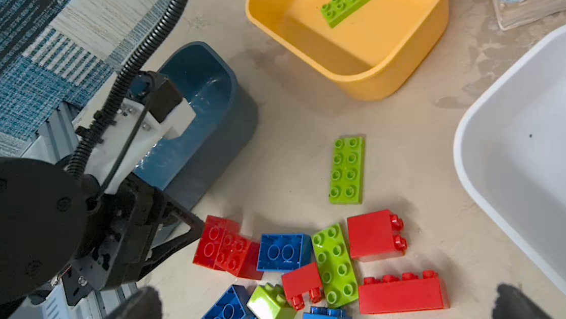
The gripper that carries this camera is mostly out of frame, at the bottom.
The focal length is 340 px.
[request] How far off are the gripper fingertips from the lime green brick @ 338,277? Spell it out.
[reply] Nine inches
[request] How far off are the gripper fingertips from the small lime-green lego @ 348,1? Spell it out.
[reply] Sixteen inches
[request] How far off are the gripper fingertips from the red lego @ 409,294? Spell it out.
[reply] Eight inches
